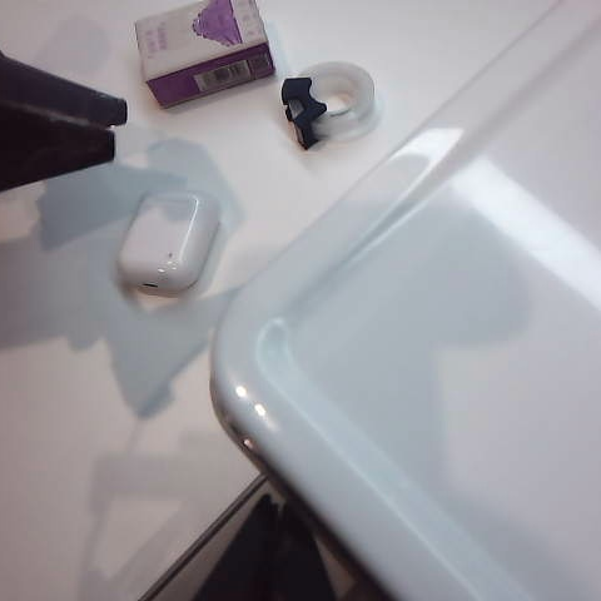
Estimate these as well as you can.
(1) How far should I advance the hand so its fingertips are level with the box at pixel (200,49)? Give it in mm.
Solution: 286 millimetres
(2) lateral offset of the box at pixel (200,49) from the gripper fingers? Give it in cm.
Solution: 7.3 centimetres left
